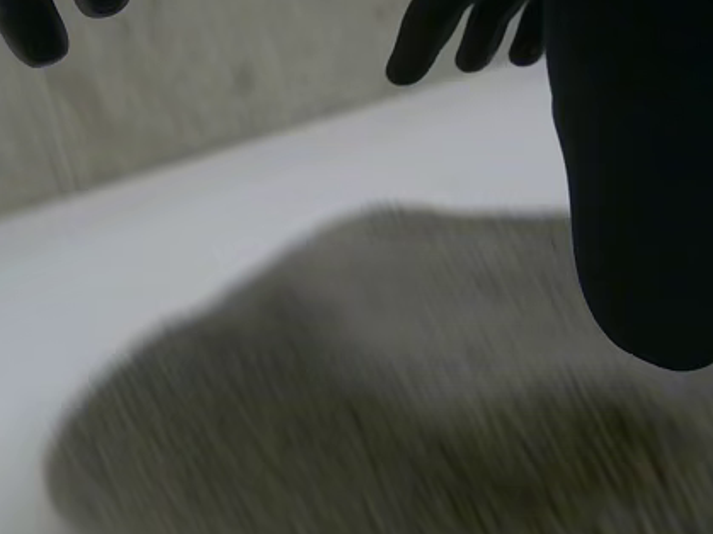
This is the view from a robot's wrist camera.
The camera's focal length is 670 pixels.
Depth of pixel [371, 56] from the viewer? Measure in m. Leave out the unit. 0.805
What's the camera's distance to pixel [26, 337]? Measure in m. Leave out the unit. 0.372
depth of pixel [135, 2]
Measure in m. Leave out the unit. 0.635
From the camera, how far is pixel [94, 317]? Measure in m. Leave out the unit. 0.383
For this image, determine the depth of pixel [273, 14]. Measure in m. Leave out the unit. 0.720
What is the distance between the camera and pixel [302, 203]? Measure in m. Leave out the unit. 0.496
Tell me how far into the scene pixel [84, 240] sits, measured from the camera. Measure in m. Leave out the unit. 0.511
